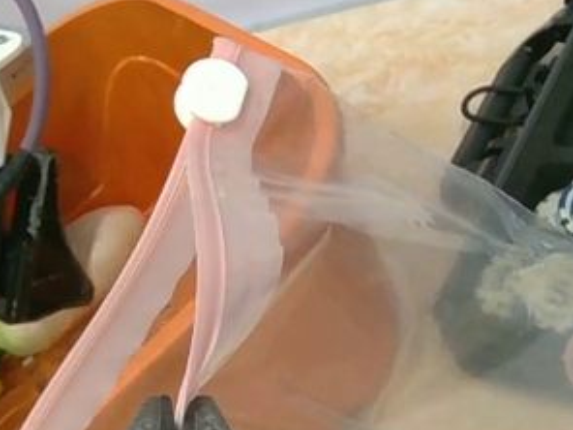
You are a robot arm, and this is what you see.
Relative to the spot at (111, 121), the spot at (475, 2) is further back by 11.0 centimeters.
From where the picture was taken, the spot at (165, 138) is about 53.1 centimeters away.
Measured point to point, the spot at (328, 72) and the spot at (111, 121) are 19.8 centimeters apart.
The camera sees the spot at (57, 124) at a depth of 51.6 centimeters.
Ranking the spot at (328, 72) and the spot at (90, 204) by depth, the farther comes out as the spot at (328, 72).
